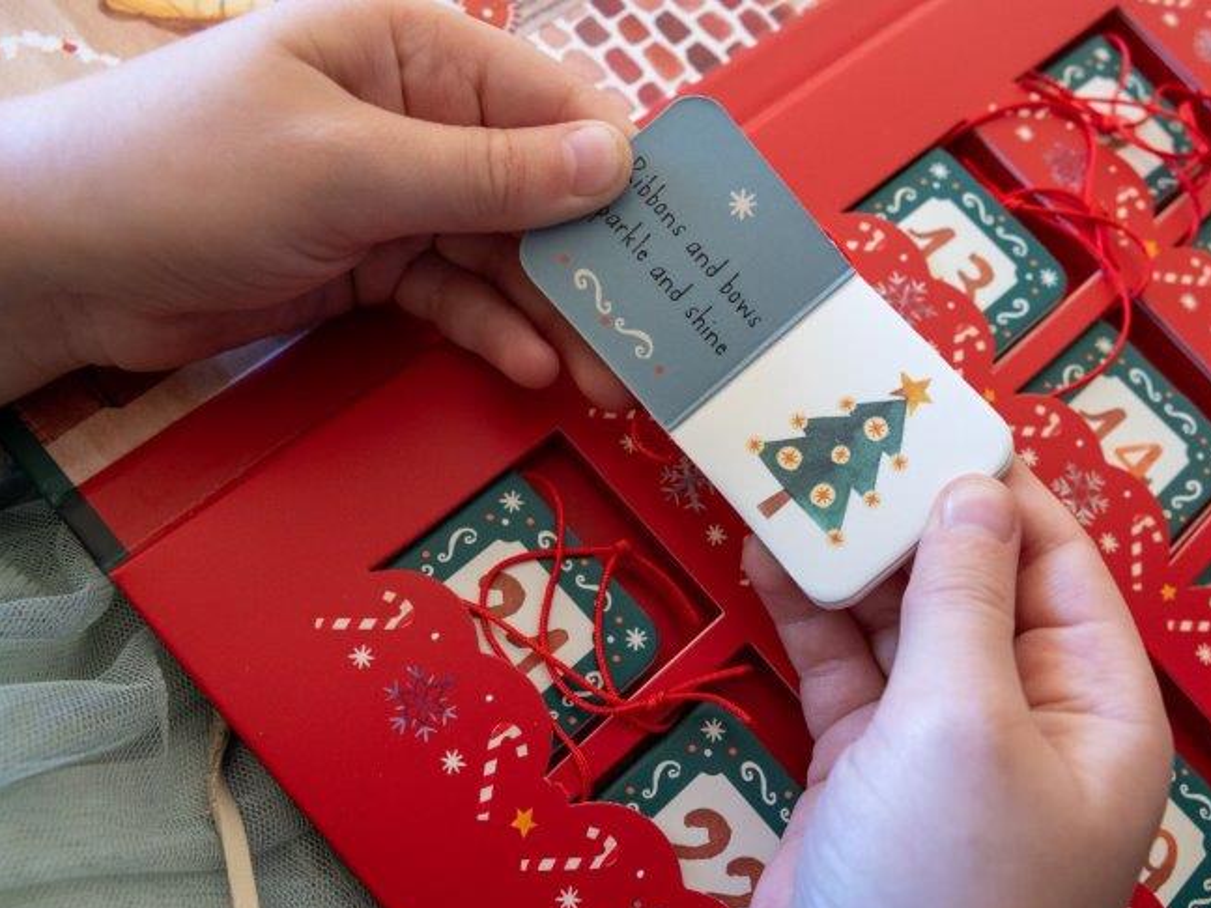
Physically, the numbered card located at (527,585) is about 6 cm in length.
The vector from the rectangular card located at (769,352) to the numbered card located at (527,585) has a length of 8 cm.
